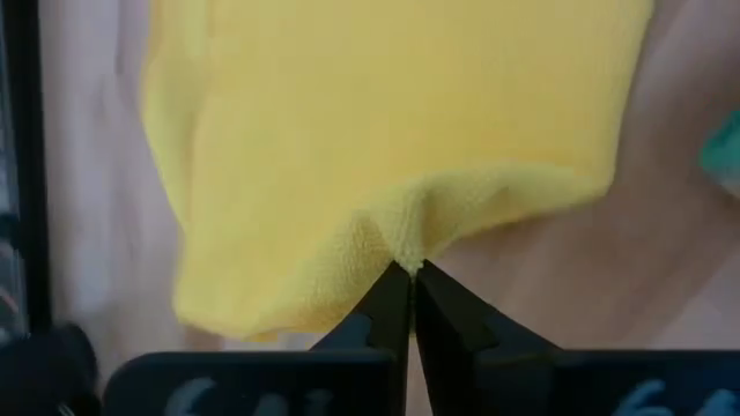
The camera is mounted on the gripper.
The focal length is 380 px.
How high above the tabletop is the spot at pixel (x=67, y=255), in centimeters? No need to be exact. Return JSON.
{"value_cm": 0}
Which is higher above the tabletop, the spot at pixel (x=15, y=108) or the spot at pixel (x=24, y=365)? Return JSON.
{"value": "spot at pixel (x=24, y=365)"}
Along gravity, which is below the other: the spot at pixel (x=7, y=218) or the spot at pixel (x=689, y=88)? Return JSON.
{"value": "spot at pixel (x=689, y=88)"}
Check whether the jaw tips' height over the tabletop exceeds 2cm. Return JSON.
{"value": true}
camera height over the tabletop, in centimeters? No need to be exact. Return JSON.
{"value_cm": 14}
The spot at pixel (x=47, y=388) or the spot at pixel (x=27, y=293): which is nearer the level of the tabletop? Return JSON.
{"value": "spot at pixel (x=27, y=293)"}
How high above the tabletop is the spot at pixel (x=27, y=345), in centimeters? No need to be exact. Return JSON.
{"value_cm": 4}
